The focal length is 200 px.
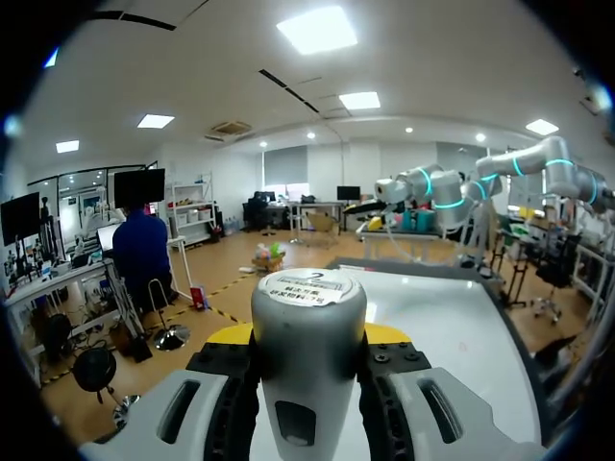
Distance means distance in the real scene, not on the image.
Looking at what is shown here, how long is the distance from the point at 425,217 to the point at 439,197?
111.2cm

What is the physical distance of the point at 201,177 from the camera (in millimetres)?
4424

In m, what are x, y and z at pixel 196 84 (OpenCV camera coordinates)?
(-1.486, -1.964, 1.726)

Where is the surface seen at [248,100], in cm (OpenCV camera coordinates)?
(-100.2, -215.5, 253.8)

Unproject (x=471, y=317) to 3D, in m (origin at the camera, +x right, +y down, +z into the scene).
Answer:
(0.427, 0.214, 0.392)

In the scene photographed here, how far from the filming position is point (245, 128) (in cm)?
383.2

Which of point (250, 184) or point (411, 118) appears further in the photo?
point (250, 184)

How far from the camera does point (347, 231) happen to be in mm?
5341

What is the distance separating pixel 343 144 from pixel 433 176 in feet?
16.458

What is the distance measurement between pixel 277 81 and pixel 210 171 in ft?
10.598

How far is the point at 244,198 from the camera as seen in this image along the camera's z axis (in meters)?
5.630

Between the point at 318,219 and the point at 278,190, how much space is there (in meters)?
2.526

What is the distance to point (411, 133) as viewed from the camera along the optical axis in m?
3.819

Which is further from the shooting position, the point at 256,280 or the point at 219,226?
the point at 219,226

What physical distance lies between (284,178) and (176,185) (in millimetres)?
3032

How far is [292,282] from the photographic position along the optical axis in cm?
8.6

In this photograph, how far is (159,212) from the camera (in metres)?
3.833

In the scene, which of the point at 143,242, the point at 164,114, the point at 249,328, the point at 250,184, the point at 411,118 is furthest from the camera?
the point at 250,184

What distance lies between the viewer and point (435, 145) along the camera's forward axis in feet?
13.464

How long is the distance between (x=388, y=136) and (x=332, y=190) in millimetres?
2081

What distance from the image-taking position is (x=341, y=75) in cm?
196.5

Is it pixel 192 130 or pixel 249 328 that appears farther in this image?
pixel 192 130

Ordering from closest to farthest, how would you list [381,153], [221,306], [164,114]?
[221,306], [164,114], [381,153]
